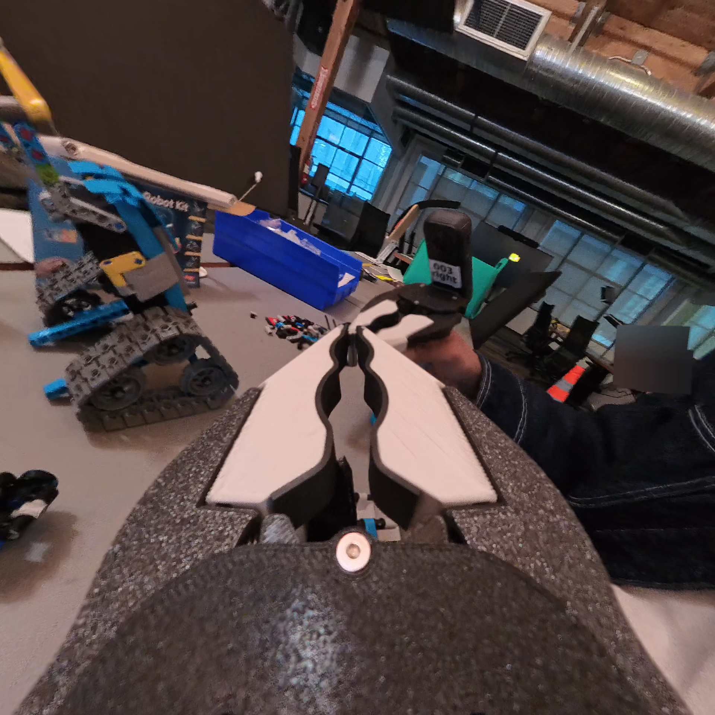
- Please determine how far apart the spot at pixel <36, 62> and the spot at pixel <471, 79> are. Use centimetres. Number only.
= 532.8
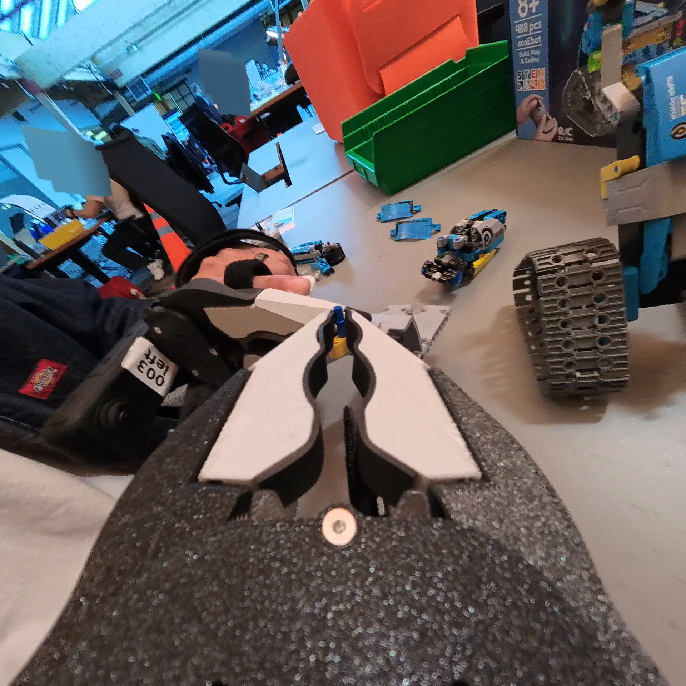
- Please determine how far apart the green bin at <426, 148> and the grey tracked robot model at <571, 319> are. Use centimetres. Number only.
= 43.2
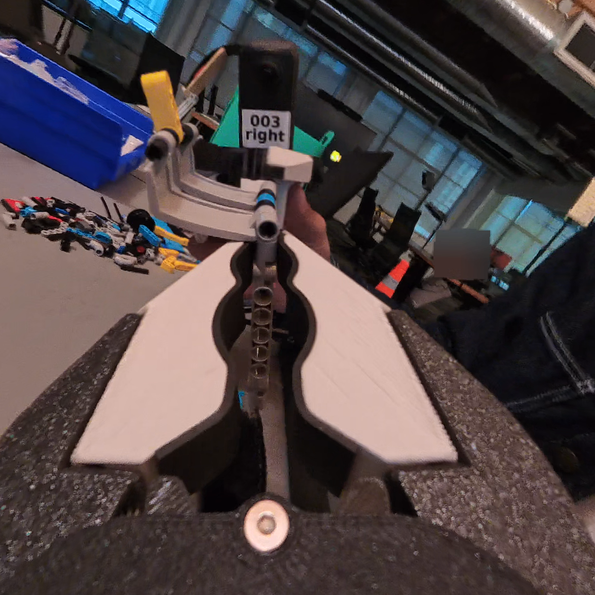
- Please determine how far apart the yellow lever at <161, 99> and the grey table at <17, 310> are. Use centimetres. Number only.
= 22.5
